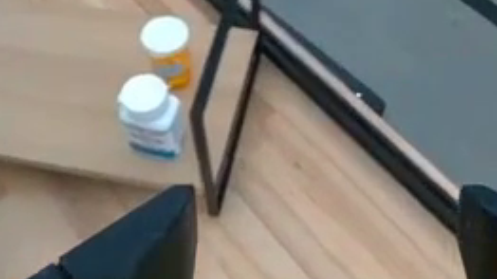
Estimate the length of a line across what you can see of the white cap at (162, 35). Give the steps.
Physical size ≈ 4.5 cm
Edges: (141, 35), (188, 35)
Size in the image = 188 - 141 = 47 px
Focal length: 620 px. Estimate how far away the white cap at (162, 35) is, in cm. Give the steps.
Distance from the camera = focal length · physical size / size in the image = 620 · 4.5 / 47 = 59.4 cm
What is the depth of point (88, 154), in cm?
58.6
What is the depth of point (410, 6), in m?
1.910
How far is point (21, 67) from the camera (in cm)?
64.5
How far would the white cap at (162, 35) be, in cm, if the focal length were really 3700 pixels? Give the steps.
Distance from the camera = focal length · physical size / size in the image = 3700 · 4.5 / 47 = 354.3 cm
